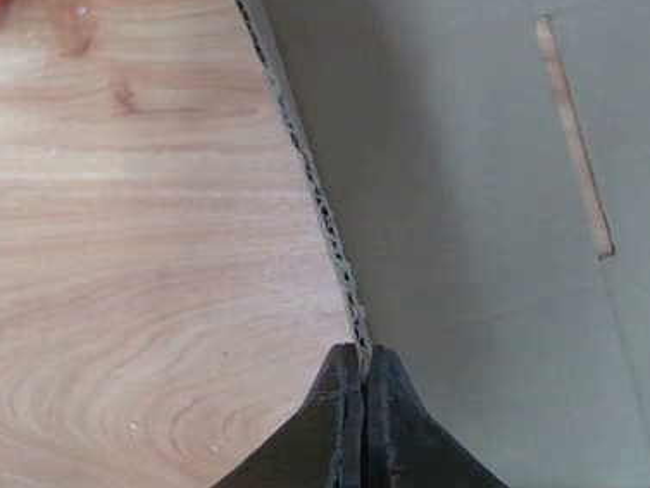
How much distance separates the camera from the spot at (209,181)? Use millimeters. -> about 203 millimeters
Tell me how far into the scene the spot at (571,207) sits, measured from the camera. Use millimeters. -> about 178 millimeters
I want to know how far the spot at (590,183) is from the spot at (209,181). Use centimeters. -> about 9.8 centimeters
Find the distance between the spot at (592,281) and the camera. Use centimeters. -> about 17.8 centimeters
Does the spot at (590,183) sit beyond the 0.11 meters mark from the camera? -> yes
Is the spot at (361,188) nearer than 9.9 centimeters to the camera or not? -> no
